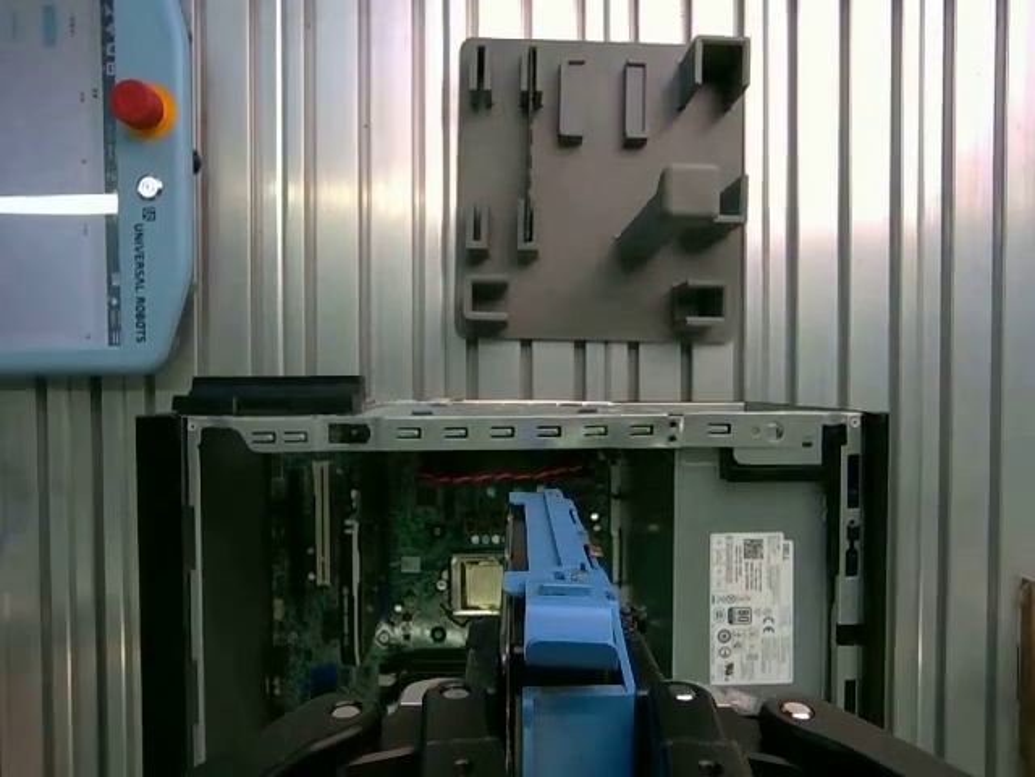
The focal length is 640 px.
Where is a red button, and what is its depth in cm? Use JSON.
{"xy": [138, 106], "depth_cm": 40.2}
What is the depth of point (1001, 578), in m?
0.483
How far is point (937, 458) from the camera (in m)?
0.481
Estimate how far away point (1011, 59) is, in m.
0.477
